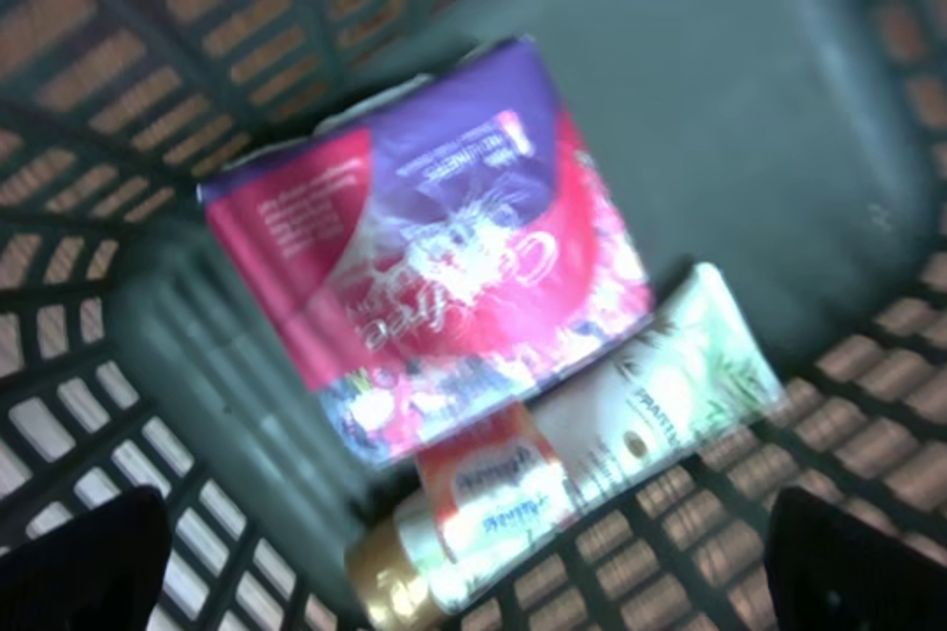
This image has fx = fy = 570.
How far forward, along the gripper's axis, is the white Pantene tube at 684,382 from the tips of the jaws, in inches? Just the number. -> 5.4
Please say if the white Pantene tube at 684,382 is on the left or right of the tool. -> right
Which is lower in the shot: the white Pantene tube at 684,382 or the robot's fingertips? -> the robot's fingertips
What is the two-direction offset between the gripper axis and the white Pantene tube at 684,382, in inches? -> 3.9 to the right, 2.4 down
